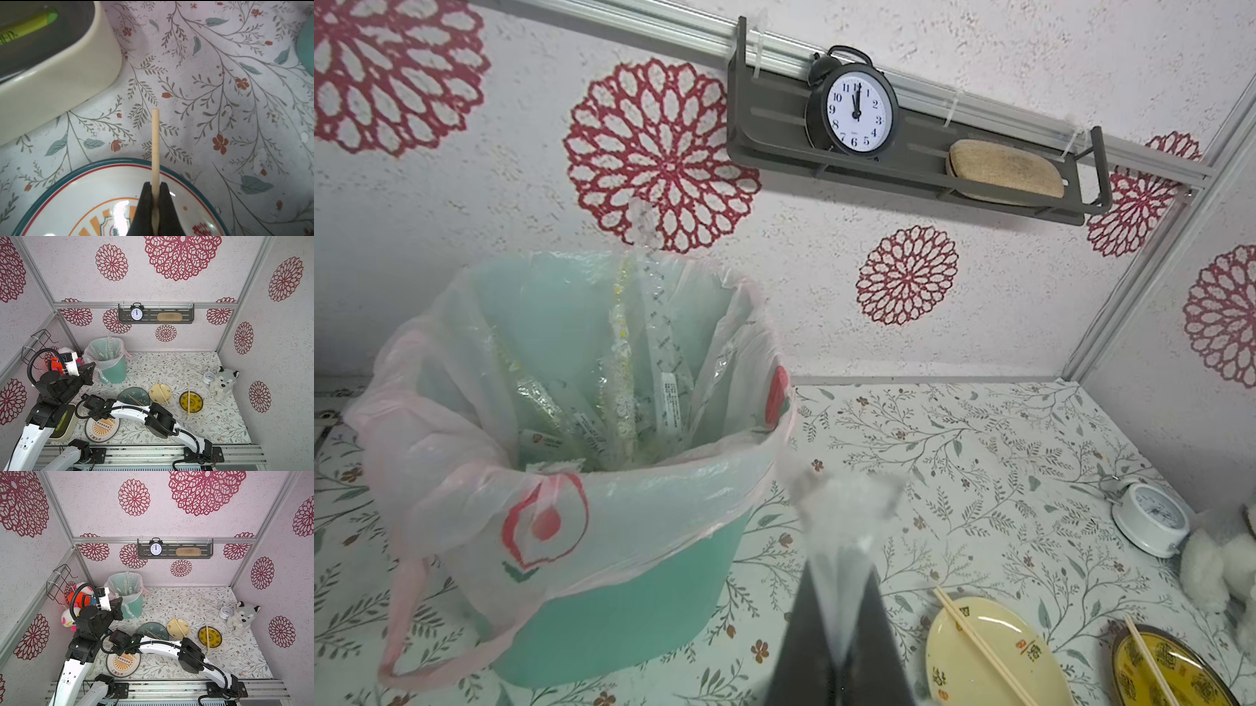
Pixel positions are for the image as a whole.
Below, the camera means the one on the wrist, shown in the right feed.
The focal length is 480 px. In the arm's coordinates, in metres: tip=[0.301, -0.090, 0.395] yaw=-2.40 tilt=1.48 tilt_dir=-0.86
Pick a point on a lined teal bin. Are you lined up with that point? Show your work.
Lined teal bin: at (641, 608)
Where the gripper would land if lowered vertically: (850, 575)
Gap right in the picture ≈ -0.071 m
Gap up in the picture ≈ 0.125 m (measured in the arm's xy plane; from this camera angle, the point appears below the landing spot)
Picture right, in the arm's axes = (cos(yaw), sin(yaw)) = (cos(-2.40), sin(-2.40)) = (-0.737, -0.675)
Picture up, in the arm's axes = (-sin(yaw), cos(yaw)) = (0.675, -0.737)
Move = gap right × picture right + gap up × picture up = -0.071 × (-0.737, -0.675) + 0.125 × (0.675, -0.737) = (0.137, -0.044) m
New position = tip + move = (0.301, -0.090) + (0.137, -0.044) = (0.438, -0.134) m
Length of the move = √(0.137² + (-0.044)²) = 0.144 m
Lined up (within 0.02 m)? 0.144 ≥ 0.02, so no
